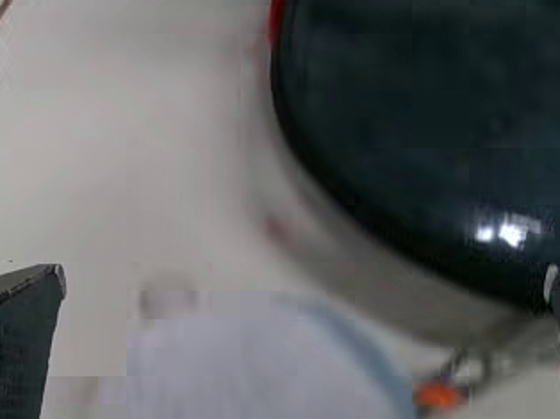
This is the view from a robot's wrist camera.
Q: What's the 3D distance the surface at (339, 207) to the surface at (325, 230) (centimeters)?
A: About 0.8 centimeters
Q: How far back from the surface at (27, 295) is the surface at (519, 161) along the optical axis (centimeters)?
A: About 12.4 centimeters
Q: From the camera's point of view, is the surface at (239, 6) or the surface at (437, 273) farther away?
A: The surface at (239, 6)
